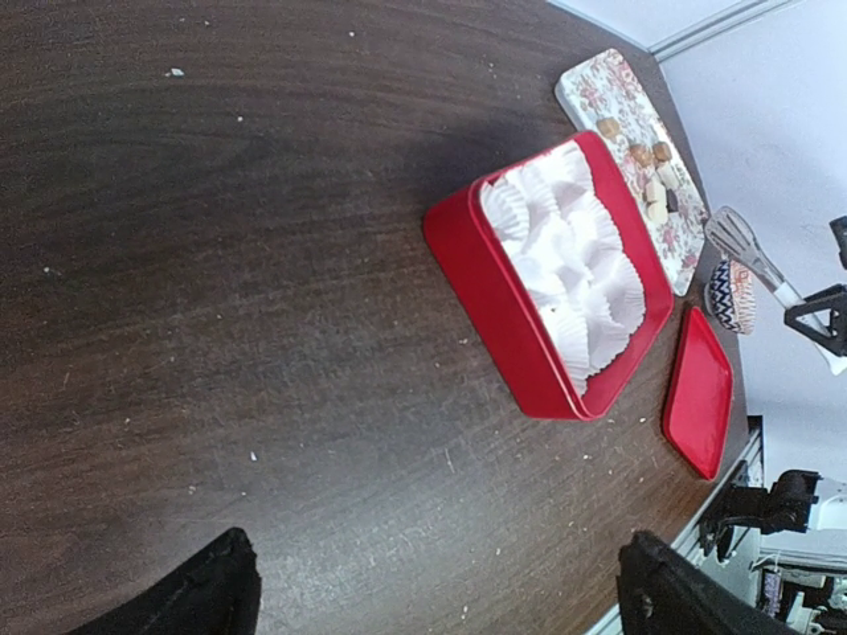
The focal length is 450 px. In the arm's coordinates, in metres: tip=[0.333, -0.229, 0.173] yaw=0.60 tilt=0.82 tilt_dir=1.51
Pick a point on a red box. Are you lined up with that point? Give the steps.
Red box: at (463, 241)
Going straight down, the gripper lands at: (276, 472)
Offset right in the image: about 0.099 m
Offset up in the image: about 0.143 m
Image right, in the arm's axes = (cos(yaw), sin(yaw)) = (cos(0.60), sin(0.60)) = (0.825, 0.565)
Image up, in the arm's axes = (-sin(yaw), cos(yaw)) = (-0.565, 0.825)
Move = offset right * image right + offset up * image up = 0.099 * (0.825, 0.565) + 0.143 * (-0.565, 0.825) = (0.001, 0.174) m
New position = tip + move = (0.333, -0.229) + (0.001, 0.174) = (0.334, -0.055) m
Distance to move = sqrt(0.001^2 + 0.174^2) = 0.174 m
Lined up (within 0.02 m)? 0.174 >= 0.02, so no
